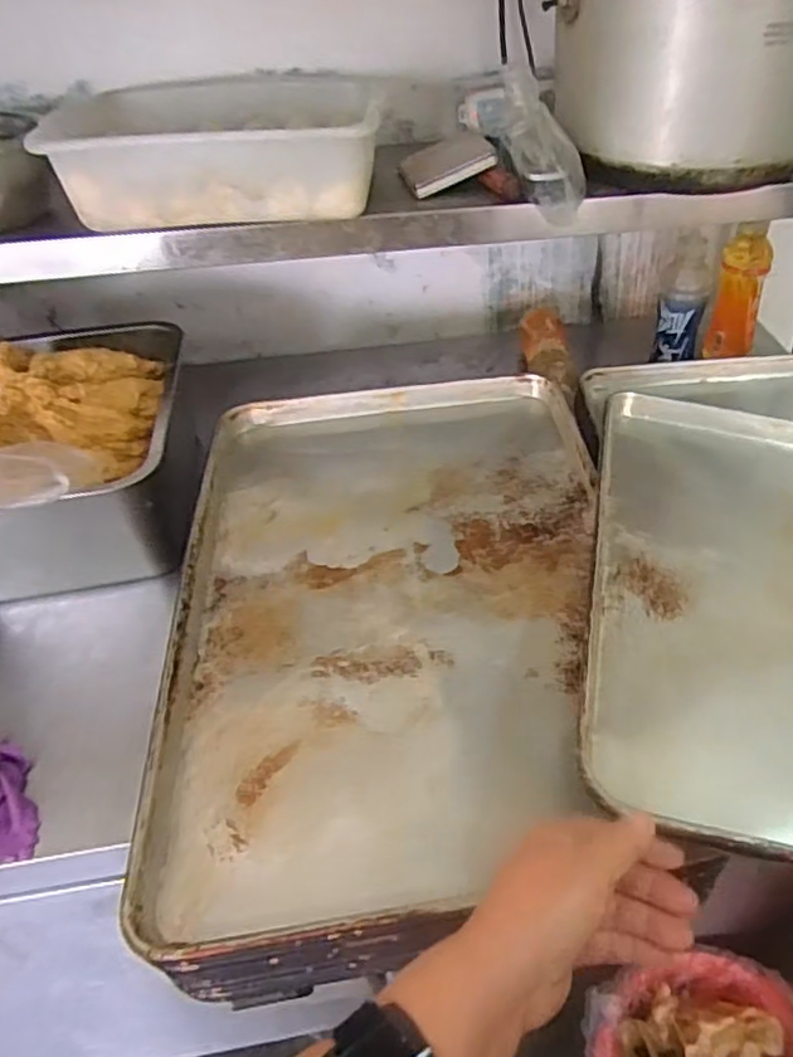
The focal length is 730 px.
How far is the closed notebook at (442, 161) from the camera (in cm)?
87.2
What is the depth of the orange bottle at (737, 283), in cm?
107.4
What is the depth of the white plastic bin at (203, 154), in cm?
86.0
